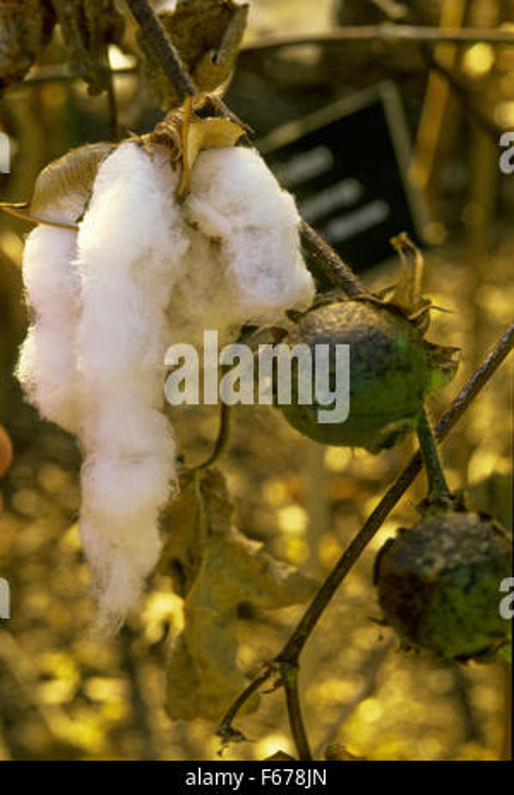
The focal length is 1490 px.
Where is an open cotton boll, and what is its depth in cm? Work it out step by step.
Pixel: (125, 369)
Endpoints: (115, 626), (132, 143)
Span in the image = √((132 - 115)² + (626 - 143)²) = 483 px
Actual span ≈ 10.3 cm
Distance from the camera = focal length × actual span / span in the image = 1490 × 10.3 / 483 = 31.8 cm
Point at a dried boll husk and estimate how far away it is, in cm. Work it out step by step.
Pixel: (370, 372)
Endpoints: (367, 449), (372, 302)
Span in the image = √((372 - 367)² + (449 - 302)²) = 147 px
Actual span ≈ 3.1 cm
Distance from the camera = focal length × actual span / span in the image = 1490 × 3.1 / 147 = 31.4 cm
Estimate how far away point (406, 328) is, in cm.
31.5
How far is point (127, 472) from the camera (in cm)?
32.1
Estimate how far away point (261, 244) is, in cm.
31.9
